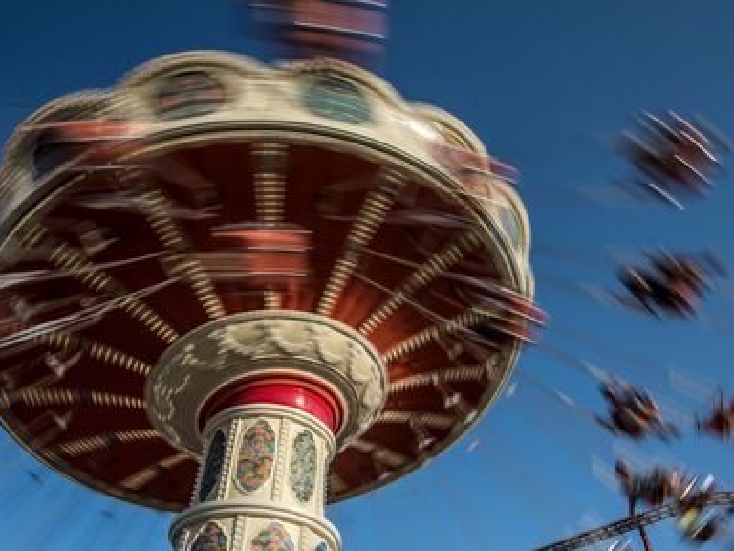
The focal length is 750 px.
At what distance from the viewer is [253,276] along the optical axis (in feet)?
31.5

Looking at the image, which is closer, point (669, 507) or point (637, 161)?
point (637, 161)

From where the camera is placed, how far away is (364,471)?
13.8 metres

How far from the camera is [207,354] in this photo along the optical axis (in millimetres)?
10279

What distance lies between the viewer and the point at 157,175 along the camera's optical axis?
28.0 ft

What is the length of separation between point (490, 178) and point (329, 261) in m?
2.29

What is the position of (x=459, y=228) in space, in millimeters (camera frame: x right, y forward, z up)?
(1139, 9243, 574)

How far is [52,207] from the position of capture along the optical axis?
8.67 meters

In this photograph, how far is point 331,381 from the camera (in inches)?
411

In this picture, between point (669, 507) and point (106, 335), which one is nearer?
point (106, 335)

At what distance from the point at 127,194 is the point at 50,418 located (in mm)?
5022

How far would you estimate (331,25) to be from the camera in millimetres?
8252

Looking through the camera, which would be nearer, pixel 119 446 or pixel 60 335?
pixel 60 335

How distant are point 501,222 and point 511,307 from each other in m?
1.23

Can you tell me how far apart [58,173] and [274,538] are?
4.81 metres

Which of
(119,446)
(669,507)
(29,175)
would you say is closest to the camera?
(29,175)

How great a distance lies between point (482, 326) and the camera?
1077 cm

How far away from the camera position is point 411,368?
1151 centimetres

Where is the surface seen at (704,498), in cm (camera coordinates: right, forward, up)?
(851, 1885, -562)

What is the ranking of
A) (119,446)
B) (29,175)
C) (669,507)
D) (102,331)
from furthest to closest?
(669,507)
(119,446)
(102,331)
(29,175)

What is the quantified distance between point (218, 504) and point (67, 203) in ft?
12.9

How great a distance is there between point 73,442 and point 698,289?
10015 mm

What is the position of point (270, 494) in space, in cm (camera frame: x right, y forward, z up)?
(-116, 897, -263)
